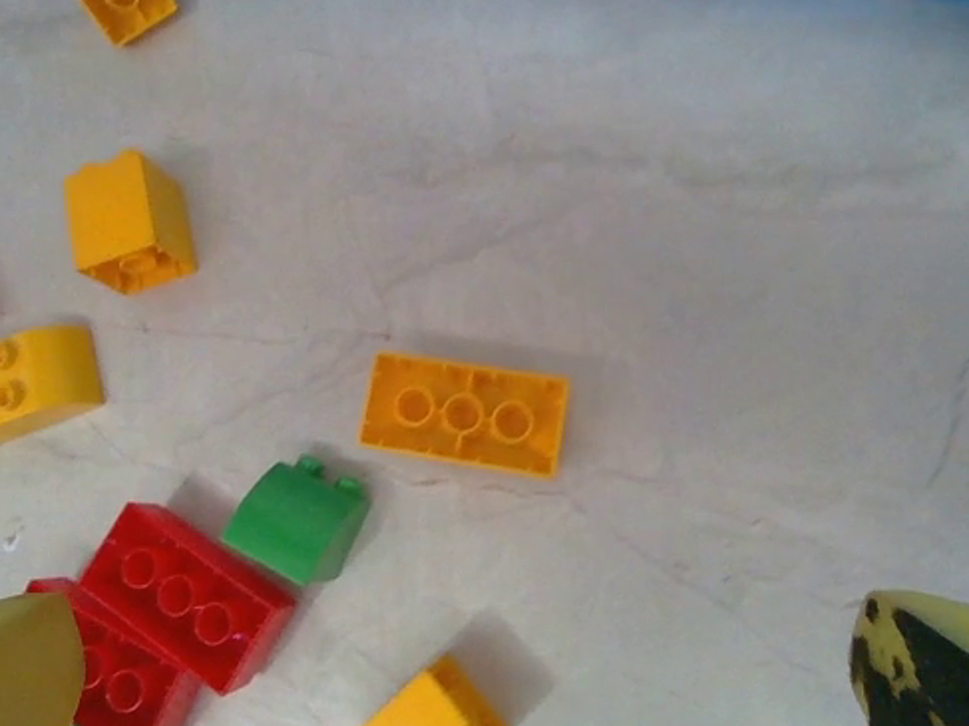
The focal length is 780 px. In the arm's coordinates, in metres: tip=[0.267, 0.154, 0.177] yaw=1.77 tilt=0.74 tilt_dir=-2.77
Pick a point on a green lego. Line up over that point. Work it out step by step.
Green lego: at (295, 526)
Spot straight below the gripper: (543, 586)
Error right in the image: about -0.074 m
Error up in the image: about 0.019 m
Image right, in the arm's axes = (cos(yaw), sin(yaw)) = (cos(1.77), sin(1.77)) = (-0.198, 0.980)
Image up, in the arm's axes = (-sin(yaw), cos(yaw)) = (-0.980, -0.198)
Move = error right * image right + error up * image up = -0.074 * (-0.198, 0.980) + 0.019 * (-0.980, -0.198) = (-0.004, -0.076) m
Target = tip + move = (0.267, 0.154) + (-0.004, -0.076) = (0.263, 0.078) m
Distance to move = sqrt((-0.004)^2 + (-0.076)^2) = 0.076 m
Lined up to begin with (within 0.02 m)? 0.076 >= 0.02, so no
